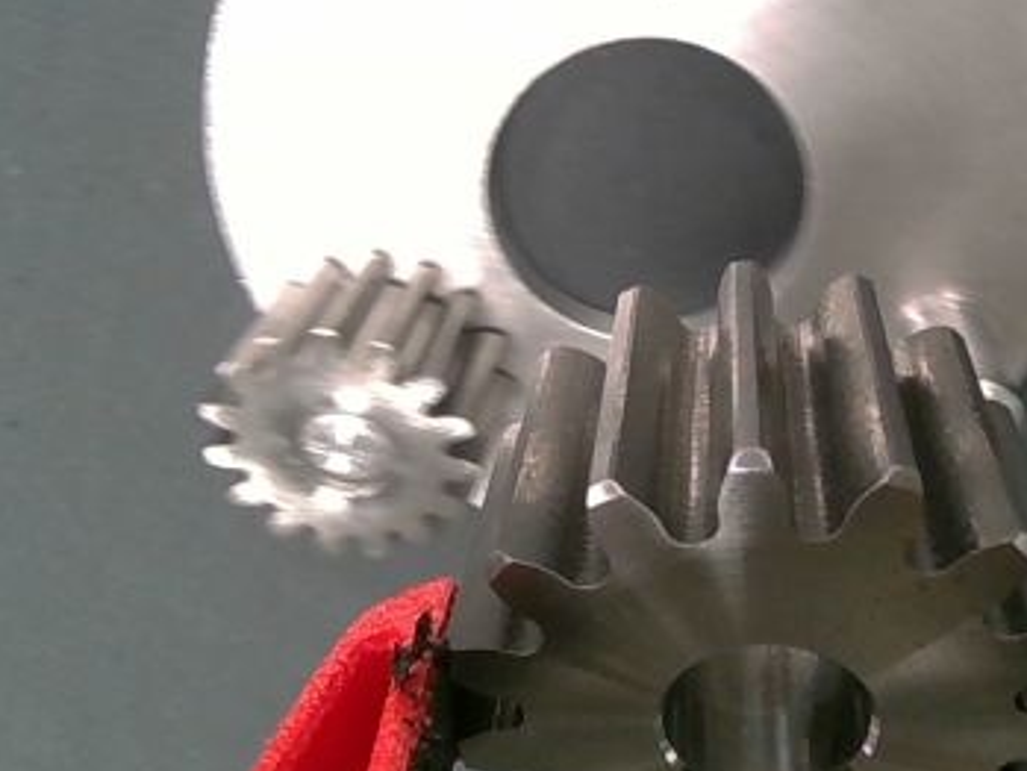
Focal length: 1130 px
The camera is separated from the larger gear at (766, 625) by 80 mm.
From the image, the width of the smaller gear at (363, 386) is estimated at 37 mm.
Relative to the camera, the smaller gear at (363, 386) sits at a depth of 163 mm.
